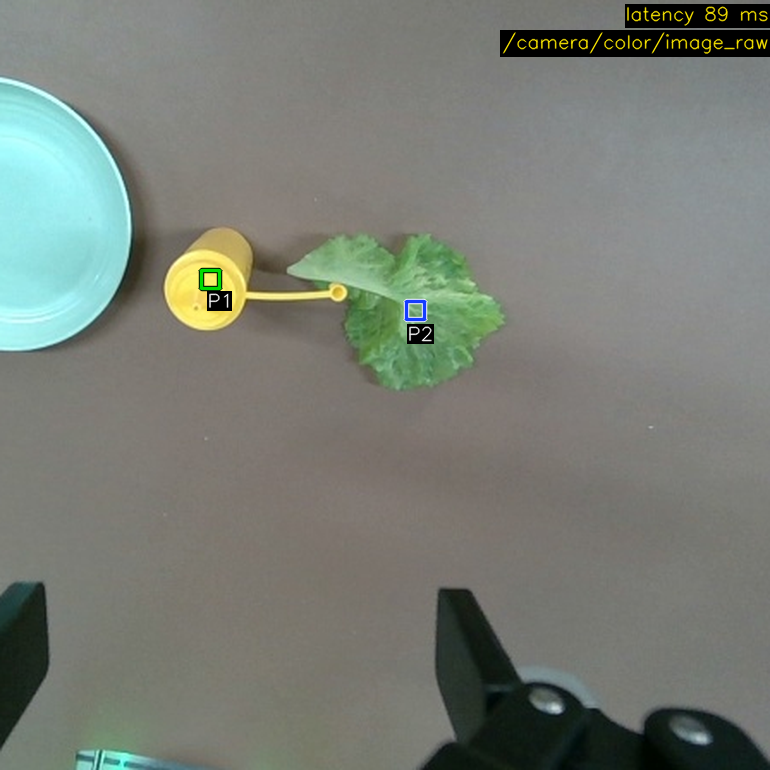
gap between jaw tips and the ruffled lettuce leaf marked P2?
Approx. 380 mm.
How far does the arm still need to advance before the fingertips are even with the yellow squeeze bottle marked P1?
Approx. 223 mm.
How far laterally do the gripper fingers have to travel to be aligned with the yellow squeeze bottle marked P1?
33 mm left.
